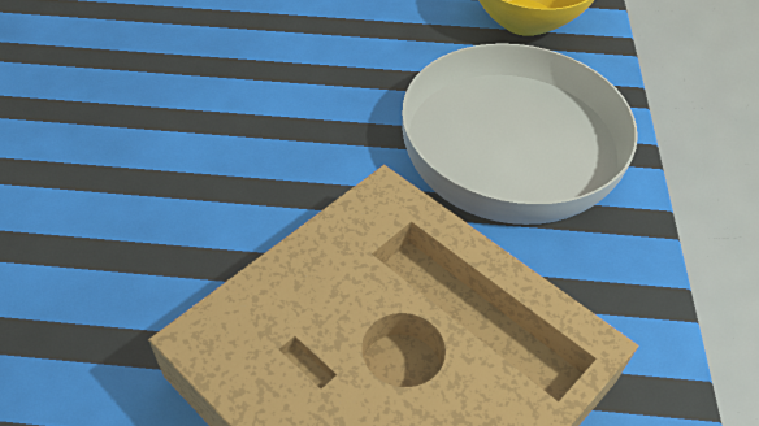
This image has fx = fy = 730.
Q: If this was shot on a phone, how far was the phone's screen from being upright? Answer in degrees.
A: 50°
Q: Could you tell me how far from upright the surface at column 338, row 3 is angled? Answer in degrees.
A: 90°
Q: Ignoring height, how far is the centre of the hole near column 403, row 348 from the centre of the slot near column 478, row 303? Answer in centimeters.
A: 4 centimeters
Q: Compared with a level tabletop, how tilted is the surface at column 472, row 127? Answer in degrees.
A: 0°
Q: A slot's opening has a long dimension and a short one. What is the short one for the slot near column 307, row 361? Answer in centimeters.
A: 1 centimeter
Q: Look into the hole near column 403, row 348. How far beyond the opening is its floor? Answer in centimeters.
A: 2 centimeters
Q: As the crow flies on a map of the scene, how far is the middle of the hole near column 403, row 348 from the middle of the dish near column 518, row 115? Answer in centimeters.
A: 18 centimeters
